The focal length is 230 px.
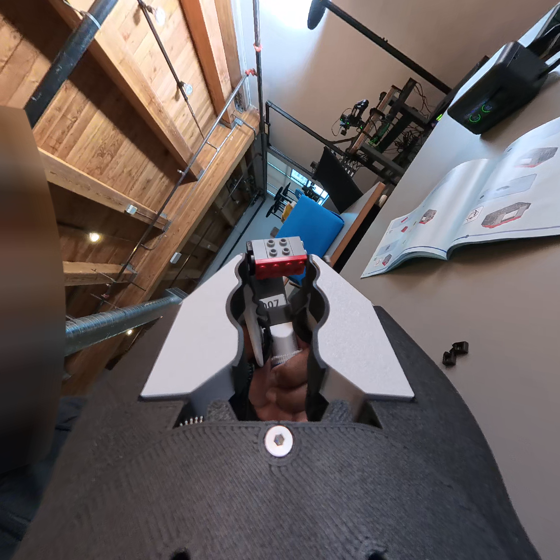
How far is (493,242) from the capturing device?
19.8 centimetres

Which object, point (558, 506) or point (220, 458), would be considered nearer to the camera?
point (220, 458)

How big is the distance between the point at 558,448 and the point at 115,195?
3.831m

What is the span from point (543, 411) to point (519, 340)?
41 millimetres

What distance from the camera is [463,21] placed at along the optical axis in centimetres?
195.0

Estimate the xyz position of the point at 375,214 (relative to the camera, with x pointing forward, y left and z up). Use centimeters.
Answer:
(112.2, -45.7, 31.4)

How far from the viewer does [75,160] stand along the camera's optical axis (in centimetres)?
262.1

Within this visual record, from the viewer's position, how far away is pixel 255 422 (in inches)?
2.10

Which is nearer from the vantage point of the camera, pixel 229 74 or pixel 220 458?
pixel 220 458

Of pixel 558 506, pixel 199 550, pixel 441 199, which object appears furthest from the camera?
pixel 441 199

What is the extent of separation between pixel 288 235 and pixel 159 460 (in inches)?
46.53

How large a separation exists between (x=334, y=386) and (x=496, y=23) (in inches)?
126.32

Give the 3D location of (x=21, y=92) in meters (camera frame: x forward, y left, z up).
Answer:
(1.923, 2.117, 1.537)

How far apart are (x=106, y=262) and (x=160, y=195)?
1496 mm

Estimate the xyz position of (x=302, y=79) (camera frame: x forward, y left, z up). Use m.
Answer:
(3.323, -0.311, 2.841)

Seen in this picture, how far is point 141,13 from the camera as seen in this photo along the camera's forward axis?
235.9 centimetres

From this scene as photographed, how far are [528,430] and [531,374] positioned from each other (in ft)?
0.093

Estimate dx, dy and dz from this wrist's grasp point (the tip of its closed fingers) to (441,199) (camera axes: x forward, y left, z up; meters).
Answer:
(0.118, -0.188, 0.078)

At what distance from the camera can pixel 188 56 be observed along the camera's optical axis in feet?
10.315

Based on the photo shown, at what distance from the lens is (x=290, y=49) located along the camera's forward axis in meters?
3.025

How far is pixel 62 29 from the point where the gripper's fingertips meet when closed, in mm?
3233

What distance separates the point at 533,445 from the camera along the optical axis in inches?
4.23

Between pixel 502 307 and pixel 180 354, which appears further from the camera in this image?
pixel 502 307

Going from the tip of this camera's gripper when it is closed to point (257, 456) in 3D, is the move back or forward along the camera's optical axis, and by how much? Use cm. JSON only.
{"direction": "back", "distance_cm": 10.5}

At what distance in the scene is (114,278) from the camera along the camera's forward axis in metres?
3.992

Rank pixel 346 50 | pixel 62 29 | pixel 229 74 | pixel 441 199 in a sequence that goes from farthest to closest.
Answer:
pixel 229 74 > pixel 346 50 > pixel 62 29 > pixel 441 199

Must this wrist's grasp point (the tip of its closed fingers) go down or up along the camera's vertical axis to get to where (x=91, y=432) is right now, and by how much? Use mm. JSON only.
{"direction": "down", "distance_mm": 50}
